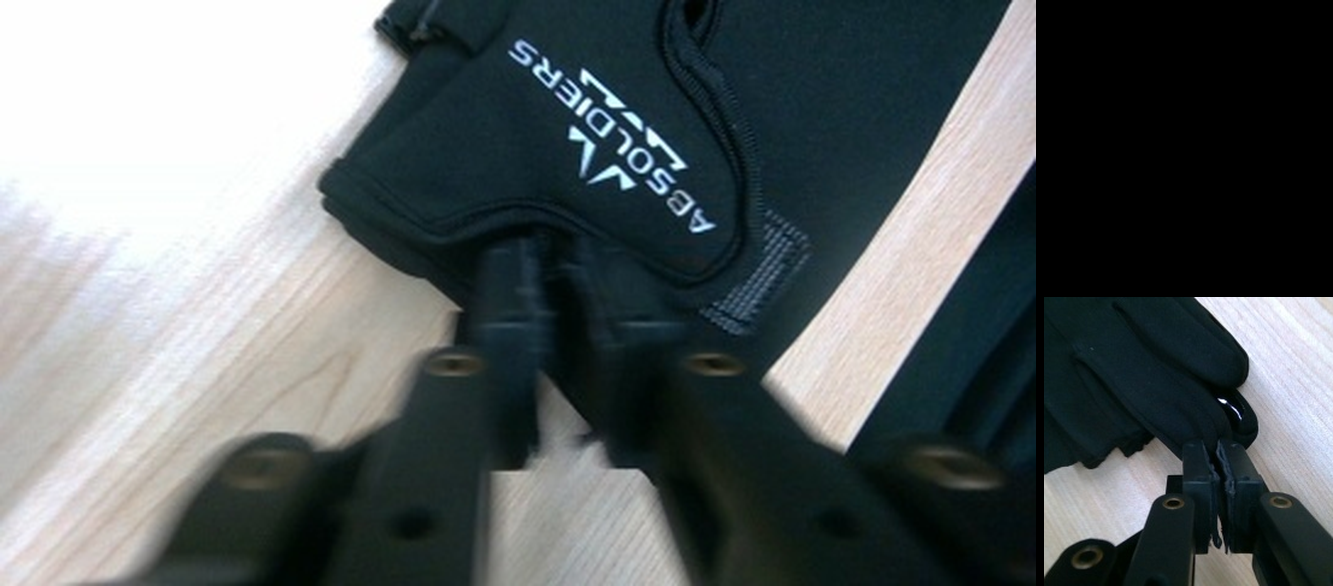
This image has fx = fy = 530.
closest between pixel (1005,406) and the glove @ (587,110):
The glove @ (587,110).
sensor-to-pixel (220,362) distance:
110 millimeters.
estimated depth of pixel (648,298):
86 millimeters.
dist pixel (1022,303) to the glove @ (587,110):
166 millimeters.
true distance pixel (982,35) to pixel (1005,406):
112 millimeters.
